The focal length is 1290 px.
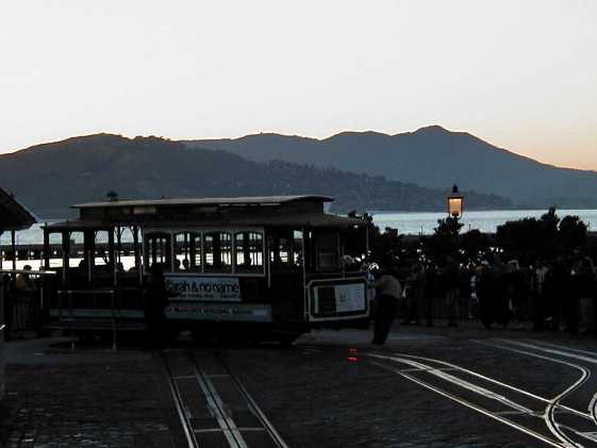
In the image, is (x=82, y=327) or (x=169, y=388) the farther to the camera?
(x=82, y=327)

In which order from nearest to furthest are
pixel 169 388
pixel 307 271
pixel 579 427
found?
1. pixel 579 427
2. pixel 169 388
3. pixel 307 271

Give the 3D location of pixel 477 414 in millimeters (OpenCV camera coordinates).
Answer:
(2161, 2303, 15663)

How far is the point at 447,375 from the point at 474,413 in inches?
165

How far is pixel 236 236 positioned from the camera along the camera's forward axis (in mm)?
25733

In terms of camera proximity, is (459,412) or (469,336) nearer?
(459,412)

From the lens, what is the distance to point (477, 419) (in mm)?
15224

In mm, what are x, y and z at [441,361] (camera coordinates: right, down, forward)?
(2434, 2344, 22106)

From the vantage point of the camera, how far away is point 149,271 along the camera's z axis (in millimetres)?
26578

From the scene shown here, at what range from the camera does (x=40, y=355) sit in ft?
83.7

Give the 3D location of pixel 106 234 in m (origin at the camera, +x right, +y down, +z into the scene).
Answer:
(-4.16, 0.23, 27.98)

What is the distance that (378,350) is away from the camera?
24.7 m

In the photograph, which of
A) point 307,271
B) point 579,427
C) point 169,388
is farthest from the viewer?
point 307,271

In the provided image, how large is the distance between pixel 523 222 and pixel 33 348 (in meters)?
37.8

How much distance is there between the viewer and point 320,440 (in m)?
14.6

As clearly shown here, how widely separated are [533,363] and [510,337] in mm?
5565

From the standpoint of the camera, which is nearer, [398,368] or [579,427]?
[579,427]

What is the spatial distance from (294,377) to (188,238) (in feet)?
21.0

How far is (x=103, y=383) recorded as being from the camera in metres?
20.5

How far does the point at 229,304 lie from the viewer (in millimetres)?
25809

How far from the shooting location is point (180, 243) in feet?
86.6

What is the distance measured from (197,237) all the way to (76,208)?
318cm

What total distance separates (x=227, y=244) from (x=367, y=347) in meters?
3.48
